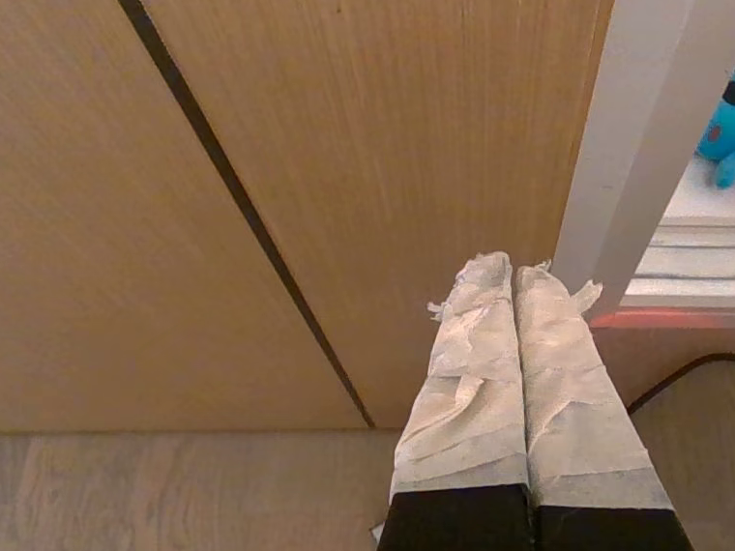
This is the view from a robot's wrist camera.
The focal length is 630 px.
* **nearer item, the pale wood-grain floor at pixel x=69, y=518 vs the point at x=74, y=334:** The point at x=74, y=334
* **the point at x=258, y=165 distance to camera:** 0.29 metres
* **depth margin the point at x=132, y=468 over the point at x=265, y=398:** 0.13 metres
* **the point at x=672, y=391 depth estimate:** 0.69 metres
* **larger camera distance the point at x=303, y=236 or the point at x=187, y=291:** The point at x=187, y=291
* **point-to-point distance the point at x=258, y=165–the pale wood-grain floor at pixel x=69, y=518:** 0.61 metres
